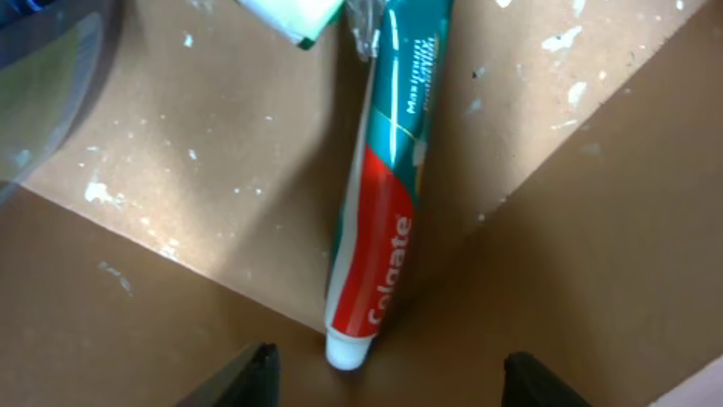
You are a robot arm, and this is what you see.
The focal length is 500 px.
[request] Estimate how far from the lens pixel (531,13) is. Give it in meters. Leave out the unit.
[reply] 0.144
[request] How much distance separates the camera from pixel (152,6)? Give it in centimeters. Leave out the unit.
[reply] 14.0
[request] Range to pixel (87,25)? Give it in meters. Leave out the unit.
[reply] 0.120
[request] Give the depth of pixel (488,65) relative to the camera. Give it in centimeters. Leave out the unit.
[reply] 15.2
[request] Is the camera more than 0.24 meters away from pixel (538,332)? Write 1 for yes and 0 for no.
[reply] 0
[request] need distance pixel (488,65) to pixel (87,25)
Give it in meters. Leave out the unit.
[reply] 0.109
